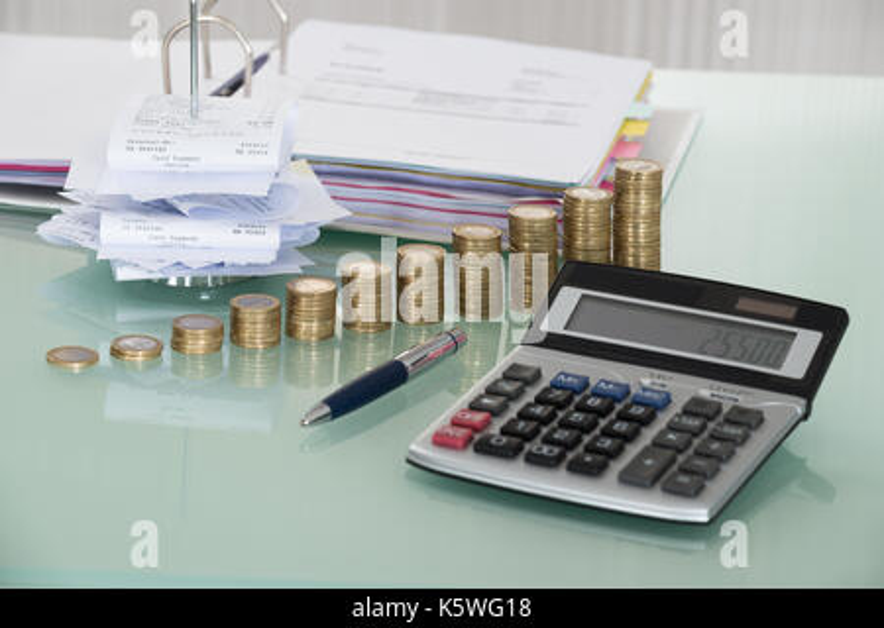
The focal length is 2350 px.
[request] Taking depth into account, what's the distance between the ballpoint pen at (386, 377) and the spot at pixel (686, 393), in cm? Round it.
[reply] 13 cm.
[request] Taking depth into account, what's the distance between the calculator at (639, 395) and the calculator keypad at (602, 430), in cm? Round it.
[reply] 3 cm.
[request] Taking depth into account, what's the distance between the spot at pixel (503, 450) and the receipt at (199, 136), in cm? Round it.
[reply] 28 cm.
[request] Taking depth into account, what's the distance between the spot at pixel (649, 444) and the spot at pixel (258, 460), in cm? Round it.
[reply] 15 cm.
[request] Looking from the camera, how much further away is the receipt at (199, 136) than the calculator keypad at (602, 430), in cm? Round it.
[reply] 19 cm.
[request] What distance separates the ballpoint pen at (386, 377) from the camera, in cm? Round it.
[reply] 98 cm.
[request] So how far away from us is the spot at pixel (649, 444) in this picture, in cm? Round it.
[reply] 89 cm.
